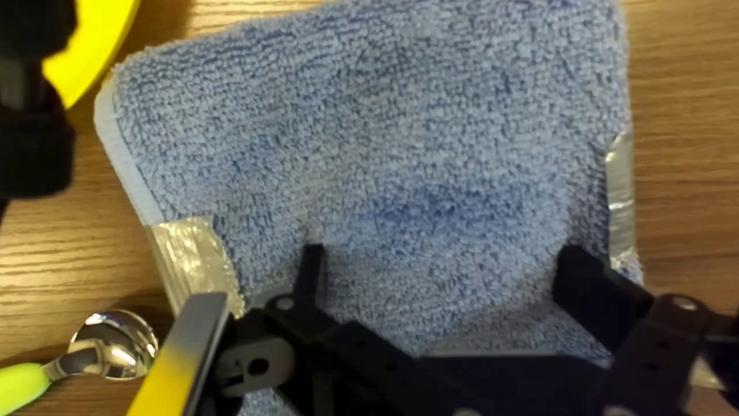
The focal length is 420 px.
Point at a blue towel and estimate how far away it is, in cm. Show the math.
Position in the image: (393, 139)
Opposite edges: (121, 181), (605, 181)
Size in the image = 605 - 121 = 484 px
Actual size: about 17.9 cm
Depth = focal length * actual size / size in the image = 420 * 17.9 / 484 = 15.5 cm
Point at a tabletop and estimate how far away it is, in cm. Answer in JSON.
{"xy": [687, 145], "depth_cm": 17.3}
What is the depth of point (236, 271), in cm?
17.0
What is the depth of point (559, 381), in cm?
8.7
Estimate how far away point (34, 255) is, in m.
0.186
